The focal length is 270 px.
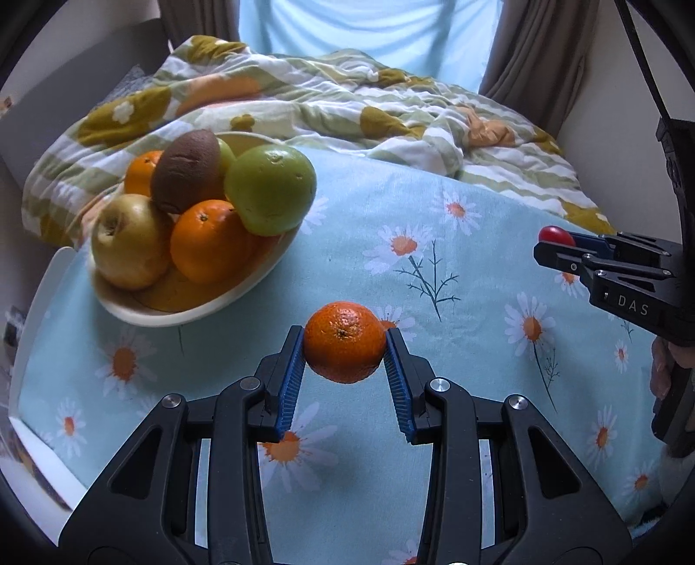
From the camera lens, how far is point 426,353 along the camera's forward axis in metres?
0.17

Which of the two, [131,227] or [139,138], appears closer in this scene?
[131,227]

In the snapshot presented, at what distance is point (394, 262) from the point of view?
0.666 feet

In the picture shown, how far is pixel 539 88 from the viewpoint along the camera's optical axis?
0.82 meters

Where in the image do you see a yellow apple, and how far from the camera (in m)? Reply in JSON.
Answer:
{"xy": [128, 241], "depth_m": 0.128}

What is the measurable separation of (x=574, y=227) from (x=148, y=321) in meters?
0.45

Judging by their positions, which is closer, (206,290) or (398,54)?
(206,290)

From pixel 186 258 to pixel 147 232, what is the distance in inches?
1.46

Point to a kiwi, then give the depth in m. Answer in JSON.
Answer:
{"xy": [187, 170], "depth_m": 0.145}

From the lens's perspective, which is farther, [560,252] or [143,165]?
[143,165]

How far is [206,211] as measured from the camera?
0.492 feet

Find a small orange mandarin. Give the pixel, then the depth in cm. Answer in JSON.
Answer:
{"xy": [343, 341], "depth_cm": 10.0}

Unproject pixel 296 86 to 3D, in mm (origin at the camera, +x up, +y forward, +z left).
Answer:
(556, 688, 152)

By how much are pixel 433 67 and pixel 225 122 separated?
111.7 cm

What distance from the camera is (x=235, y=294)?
142 millimetres

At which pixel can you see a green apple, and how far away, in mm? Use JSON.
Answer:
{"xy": [272, 188], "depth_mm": 130}

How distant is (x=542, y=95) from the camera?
84.0 centimetres

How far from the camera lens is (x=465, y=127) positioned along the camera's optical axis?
24.03 inches

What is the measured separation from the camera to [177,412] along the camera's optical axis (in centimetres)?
5.9

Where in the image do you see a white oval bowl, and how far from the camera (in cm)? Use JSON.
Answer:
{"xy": [173, 318], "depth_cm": 12.9}

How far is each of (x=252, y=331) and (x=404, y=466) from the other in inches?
5.17

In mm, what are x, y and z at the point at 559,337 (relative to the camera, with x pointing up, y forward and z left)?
(-64, 176, -190)

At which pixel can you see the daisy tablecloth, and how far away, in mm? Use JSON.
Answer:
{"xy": [456, 270], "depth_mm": 204}
